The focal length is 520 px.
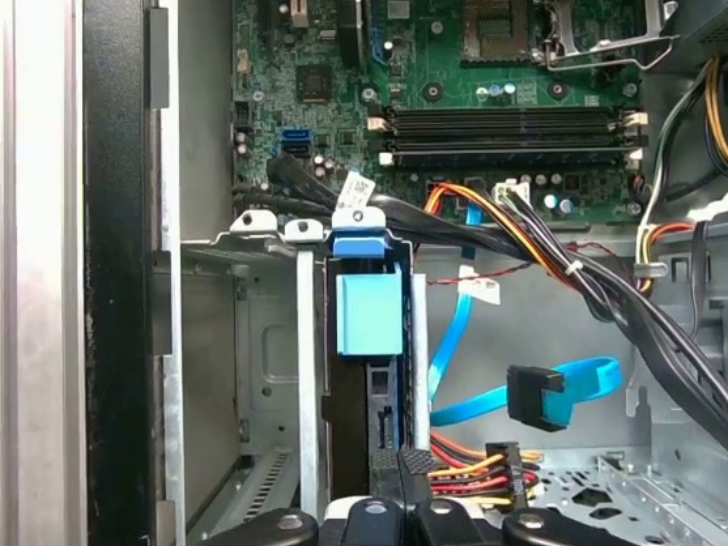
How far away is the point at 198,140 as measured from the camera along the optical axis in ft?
0.82

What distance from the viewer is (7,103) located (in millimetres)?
335

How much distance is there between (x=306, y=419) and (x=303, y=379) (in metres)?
0.01

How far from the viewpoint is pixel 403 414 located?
18.0 cm

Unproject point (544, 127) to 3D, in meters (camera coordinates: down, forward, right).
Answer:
(-0.085, 0.303, 0.106)

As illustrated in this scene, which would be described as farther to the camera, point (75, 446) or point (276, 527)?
point (75, 446)

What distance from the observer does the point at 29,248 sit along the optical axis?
331mm

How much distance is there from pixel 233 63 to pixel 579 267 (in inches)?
9.05

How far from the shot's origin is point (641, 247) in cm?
29.1

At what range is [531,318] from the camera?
325mm

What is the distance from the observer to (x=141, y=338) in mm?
153

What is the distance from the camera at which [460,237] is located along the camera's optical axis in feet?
0.83

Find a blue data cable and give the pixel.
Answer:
[524,397]

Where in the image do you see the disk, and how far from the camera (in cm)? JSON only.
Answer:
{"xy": [369, 406], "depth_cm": 17.2}

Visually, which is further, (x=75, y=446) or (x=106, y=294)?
(x=75, y=446)

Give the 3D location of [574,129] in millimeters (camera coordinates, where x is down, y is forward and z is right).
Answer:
(-84, 301, 123)

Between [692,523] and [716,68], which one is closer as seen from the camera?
[692,523]

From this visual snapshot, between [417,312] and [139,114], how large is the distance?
0.11 m

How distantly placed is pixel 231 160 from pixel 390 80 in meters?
0.11
